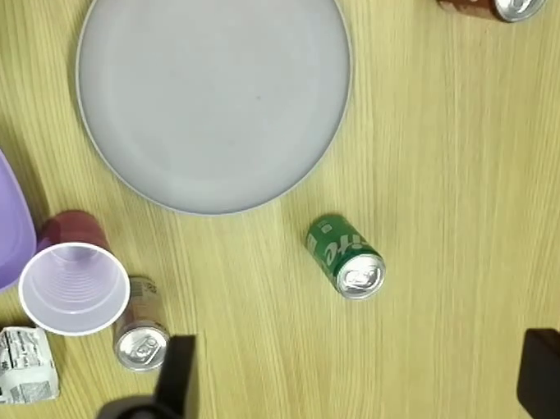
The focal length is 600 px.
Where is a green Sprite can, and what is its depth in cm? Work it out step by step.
Position in the image: (345, 254)
Edge pixels: (325, 274), (364, 238)
Apparent span = √((364 - 325)² + (274 - 238)²) = 53 px
Physical span ≈ 5.5 cm
Depth = focal length × physical span / apparent span = 600 × 5.5 / 53 = 62.3 cm
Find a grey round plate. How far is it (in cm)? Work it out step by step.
Position in the image: (216, 99)
Edge pixels: (80, 108), (346, 108)
Apparent span = 346 - 80 = 266 px
Physical span ≈ 26.3 cm
Depth = focal length × physical span / apparent span = 600 × 26.3 / 266 = 59.3 cm
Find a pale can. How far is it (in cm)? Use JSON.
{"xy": [141, 329], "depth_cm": 57.2}
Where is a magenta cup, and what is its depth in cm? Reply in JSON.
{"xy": [75, 289], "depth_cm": 59.0}
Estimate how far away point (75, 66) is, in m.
0.529
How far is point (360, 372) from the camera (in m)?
0.809
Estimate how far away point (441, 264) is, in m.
0.755
